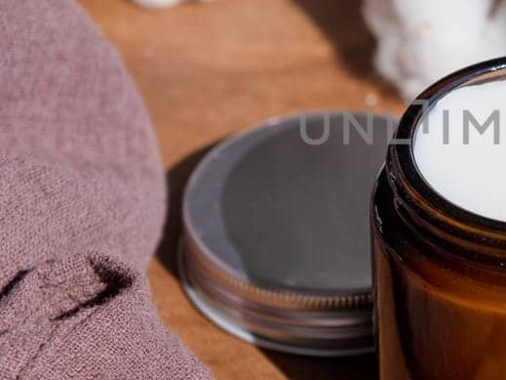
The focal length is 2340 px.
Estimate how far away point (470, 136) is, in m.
0.423
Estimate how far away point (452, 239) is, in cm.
40.4
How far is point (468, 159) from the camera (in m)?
0.418
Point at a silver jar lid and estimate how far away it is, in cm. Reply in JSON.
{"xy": [286, 231], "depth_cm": 49.2}
